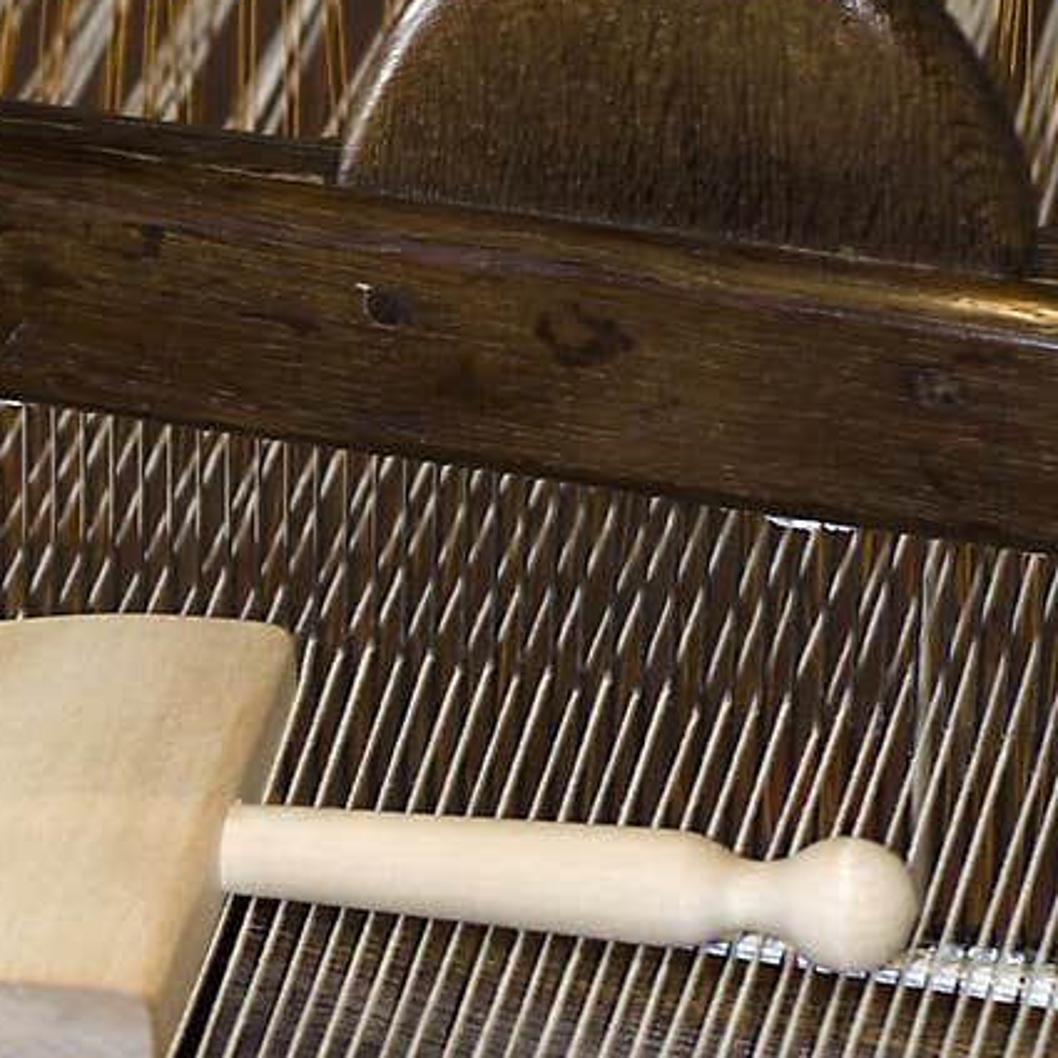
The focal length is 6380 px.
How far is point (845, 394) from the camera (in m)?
1.084
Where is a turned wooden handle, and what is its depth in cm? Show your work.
Position in the image: (578, 877)
Edge pixels: (222, 842), (912, 912)
Apparent span = √((912 - 222)² + (912 - 842)²) = 694 px
Actual span ≈ 12.2 cm
Depth = focal length · actual span / apparent span = 6380 · 12.2 / 694 = 112.2 cm
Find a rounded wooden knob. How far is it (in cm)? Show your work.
Position in the image: (698, 85)
Edge pixels: (384, 38), (1016, 135)
Apparent span = √((1016 - 384)² + (135 - 38)²) = 639 px
Actual span ≈ 11.1 cm
Depth = focal length · actual span / apparent span = 6380 · 11.1 / 639 = 110.8 cm
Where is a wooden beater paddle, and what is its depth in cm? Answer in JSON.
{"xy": [158, 825], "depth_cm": 113.1}
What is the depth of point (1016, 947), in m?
1.152
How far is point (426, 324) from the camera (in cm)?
110.4
